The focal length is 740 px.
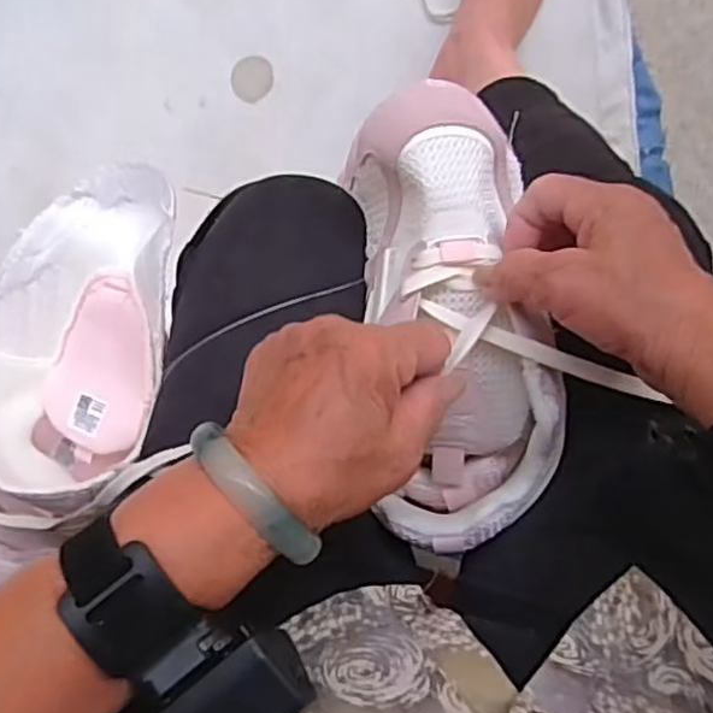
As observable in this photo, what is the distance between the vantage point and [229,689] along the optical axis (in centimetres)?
25.5

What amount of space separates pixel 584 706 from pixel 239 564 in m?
0.140

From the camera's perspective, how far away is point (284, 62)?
0.784m

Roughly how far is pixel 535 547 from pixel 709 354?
0.151m

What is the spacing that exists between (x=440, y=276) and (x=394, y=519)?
0.124 m

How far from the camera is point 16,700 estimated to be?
0.759 ft

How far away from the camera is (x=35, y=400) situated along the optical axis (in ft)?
1.620

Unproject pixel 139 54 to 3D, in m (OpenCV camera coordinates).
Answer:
(-0.239, -0.328, 0.795)

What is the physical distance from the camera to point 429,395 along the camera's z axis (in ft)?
1.014

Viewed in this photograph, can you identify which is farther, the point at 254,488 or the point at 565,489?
the point at 565,489

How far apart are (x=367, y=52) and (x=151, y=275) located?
44.9 centimetres

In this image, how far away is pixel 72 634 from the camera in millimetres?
239

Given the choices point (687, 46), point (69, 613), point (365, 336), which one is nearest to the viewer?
point (69, 613)

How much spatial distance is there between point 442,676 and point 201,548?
110 millimetres

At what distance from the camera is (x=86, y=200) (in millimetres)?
484

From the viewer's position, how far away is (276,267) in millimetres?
387

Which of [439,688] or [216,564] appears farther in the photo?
[439,688]

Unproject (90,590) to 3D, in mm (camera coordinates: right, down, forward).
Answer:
(-90, 79, 243)

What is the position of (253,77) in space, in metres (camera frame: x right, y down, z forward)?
(-0.112, -0.297, 0.788)

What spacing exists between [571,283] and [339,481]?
0.125 meters

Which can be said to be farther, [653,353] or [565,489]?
[565,489]

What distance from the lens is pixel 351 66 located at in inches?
30.45

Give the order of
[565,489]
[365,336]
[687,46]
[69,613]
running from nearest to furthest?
[69,613]
[365,336]
[565,489]
[687,46]
